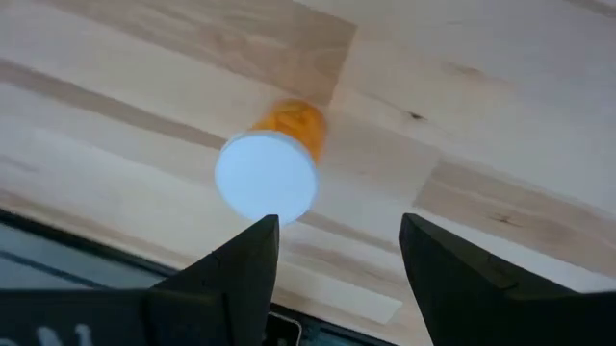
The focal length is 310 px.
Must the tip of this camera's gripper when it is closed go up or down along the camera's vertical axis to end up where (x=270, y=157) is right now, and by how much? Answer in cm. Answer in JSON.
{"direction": "up", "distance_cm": 2.6}

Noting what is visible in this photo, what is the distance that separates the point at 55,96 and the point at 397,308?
0.301 metres

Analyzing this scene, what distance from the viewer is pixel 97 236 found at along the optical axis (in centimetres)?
27.4

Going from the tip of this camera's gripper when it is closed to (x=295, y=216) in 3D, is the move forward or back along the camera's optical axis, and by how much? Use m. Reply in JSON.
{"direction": "forward", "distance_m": 0.035}

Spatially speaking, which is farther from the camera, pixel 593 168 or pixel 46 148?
pixel 46 148

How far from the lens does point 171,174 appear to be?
22.8cm

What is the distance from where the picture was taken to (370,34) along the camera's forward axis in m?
0.163

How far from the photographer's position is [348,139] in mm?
193

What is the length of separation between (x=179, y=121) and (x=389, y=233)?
0.164 m

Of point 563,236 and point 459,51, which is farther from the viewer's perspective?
point 563,236

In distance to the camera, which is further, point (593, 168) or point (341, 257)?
point (341, 257)

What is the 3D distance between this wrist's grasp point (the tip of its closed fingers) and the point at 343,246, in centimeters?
13.2

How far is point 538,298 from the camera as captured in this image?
0.050 metres

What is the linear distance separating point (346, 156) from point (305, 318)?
0.542 feet

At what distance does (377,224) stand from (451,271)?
14.9cm

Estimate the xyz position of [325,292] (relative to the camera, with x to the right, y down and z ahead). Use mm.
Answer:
(13, 99, 263)

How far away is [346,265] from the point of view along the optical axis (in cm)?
24.4

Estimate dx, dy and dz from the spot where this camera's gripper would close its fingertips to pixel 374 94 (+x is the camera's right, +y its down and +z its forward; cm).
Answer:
(2.6, -6.5, 6.8)

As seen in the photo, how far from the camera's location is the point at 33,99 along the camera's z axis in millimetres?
215

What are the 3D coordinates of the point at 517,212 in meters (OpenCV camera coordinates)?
(0.133, 0.024, 0.199)

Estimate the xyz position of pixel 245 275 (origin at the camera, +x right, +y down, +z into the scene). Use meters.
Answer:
(-0.015, 0.023, 0.070)

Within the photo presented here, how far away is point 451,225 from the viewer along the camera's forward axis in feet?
0.693

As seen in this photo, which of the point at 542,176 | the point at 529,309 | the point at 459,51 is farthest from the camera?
the point at 542,176

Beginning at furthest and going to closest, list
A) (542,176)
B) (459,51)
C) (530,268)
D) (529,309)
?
1. (530,268)
2. (542,176)
3. (459,51)
4. (529,309)

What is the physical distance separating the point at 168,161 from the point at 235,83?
0.265ft

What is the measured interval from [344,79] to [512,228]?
0.149 m

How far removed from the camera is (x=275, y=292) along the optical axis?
273 millimetres
